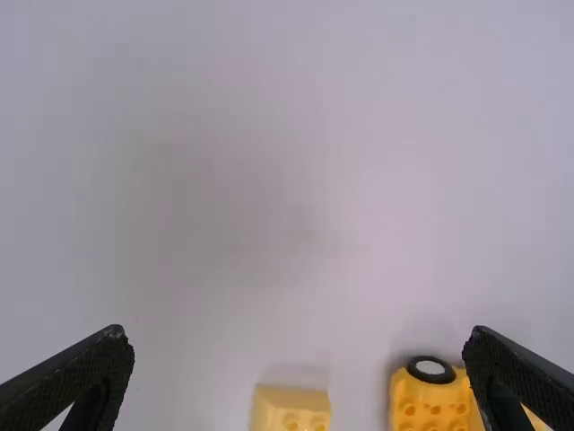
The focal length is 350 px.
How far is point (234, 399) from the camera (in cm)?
22.5
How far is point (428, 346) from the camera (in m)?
0.230
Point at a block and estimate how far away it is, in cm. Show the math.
Pixel: (282, 409)
Edge pixels: (253, 408), (330, 408)
Apparent size = 330 - 253 = 77 px
Actual size ≈ 4.9 cm
Depth = focal length × actual size / apparent size = 350 × 4.9 / 77 = 22.3 cm
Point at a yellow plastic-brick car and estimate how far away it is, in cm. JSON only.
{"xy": [431, 394], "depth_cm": 20.2}
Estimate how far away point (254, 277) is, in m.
0.217
